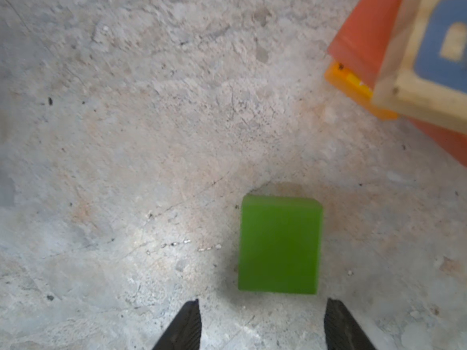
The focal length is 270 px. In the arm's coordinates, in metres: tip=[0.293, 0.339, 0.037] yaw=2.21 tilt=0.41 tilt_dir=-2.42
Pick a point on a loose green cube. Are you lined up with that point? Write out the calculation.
Loose green cube: at (279, 243)
Spot straight below the gripper: (260, 288)
Error right in the picture: about 0.008 m
Error up in the picture: about 0.024 m
Picture right, in the arm's axes = (cos(yaw), sin(yaw)) = (cos(2.21), sin(2.21)) = (-0.597, 0.803)
Picture up, in the arm's axes = (-sin(yaw), cos(yaw)) = (-0.803, -0.597)
Move = error right * picture right + error up * picture up = 0.008 * (-0.597, 0.803) + 0.024 * (-0.803, -0.597) = (-0.024, -0.008) m
New position = tip + move = (0.293, 0.339) + (-0.024, -0.008) = (0.269, 0.331) m
Length of the move = sqrt((-0.024)^2 + (-0.008)^2) = 0.025 m
Lined up (within 0.02 m)? 0.025 >= 0.02, so no
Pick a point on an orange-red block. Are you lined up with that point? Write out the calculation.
Orange-red block: at (369, 21)
Spot straight below the gripper: (260, 288)
Error right in the picture: about 0.032 m
Error up in the picture: about 0.088 m
Picture right, in the arm's axes = (cos(yaw), sin(yaw)) = (cos(2.21), sin(2.21)) = (-0.597, 0.803)
Picture up, in the arm's axes = (-sin(yaw), cos(yaw)) = (-0.803, -0.597)
Move = error right * picture right + error up * picture up = 0.032 * (-0.597, 0.803) + 0.088 * (-0.803, -0.597) = (-0.090, -0.027) m
New position = tip + move = (0.293, 0.339) + (-0.090, -0.027) = (0.203, 0.312) m
Length of the move = sqrt((-0.090)^2 + (-0.027)^2) = 0.094 m
Lined up (within 0.02 m)? 0.094 >= 0.02, so no
